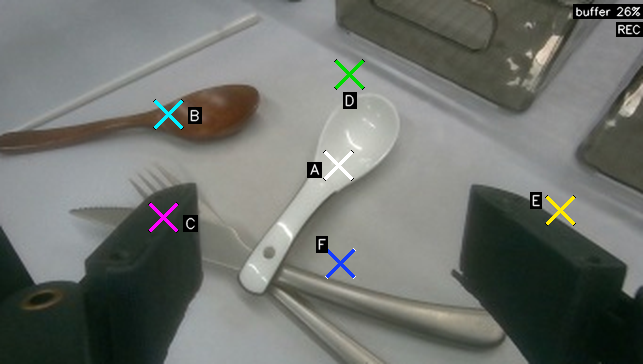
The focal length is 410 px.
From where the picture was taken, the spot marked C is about 3.1 inches away.
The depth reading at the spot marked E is 8.9 inches.
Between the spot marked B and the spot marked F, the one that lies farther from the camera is the spot marked B.
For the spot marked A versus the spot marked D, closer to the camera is the spot marked A.
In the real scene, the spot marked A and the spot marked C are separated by 6.3 inches, point to point.
